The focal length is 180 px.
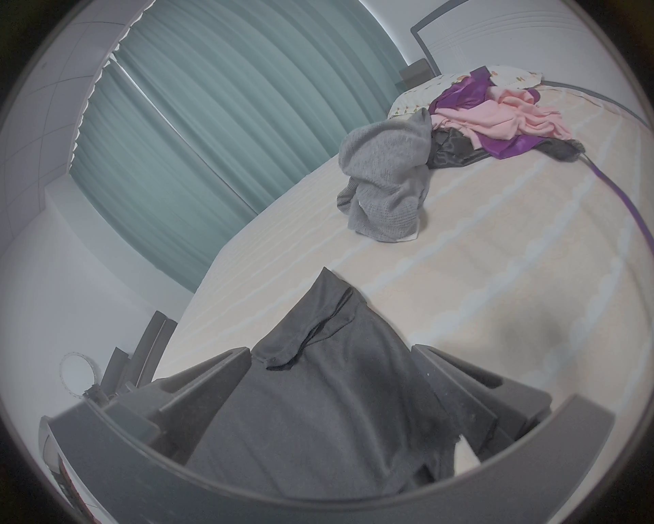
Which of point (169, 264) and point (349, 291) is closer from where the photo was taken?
point (349, 291)

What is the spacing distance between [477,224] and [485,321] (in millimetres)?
109

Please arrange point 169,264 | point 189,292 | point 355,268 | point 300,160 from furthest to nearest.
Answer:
1. point 189,292
2. point 169,264
3. point 300,160
4. point 355,268

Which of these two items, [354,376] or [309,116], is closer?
[354,376]

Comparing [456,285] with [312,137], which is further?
[312,137]

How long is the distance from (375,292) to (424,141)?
0.847 ft

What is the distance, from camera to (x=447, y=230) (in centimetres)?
17.6

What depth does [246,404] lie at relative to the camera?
173mm

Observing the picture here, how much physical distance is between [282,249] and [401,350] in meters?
0.358

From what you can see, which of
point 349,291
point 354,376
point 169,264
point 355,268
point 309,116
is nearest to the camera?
point 354,376

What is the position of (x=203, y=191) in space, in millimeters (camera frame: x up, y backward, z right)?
(616, -1285, -1076)

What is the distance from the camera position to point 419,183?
230 millimetres

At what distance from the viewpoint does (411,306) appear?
15.0 centimetres

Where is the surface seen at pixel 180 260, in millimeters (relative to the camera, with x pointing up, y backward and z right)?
(21, -1733, -1748)

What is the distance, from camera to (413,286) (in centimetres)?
16.1

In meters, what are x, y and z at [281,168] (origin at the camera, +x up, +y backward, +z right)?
(0.735, -1.262, -0.353)

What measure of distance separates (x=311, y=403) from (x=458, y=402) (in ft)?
0.438

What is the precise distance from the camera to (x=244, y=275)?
1.604ft

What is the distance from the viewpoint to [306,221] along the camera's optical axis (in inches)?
17.86

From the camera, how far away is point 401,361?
0.385 feet

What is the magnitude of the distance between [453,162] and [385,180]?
162mm

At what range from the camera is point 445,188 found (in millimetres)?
219

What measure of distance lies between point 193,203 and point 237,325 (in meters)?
1.598
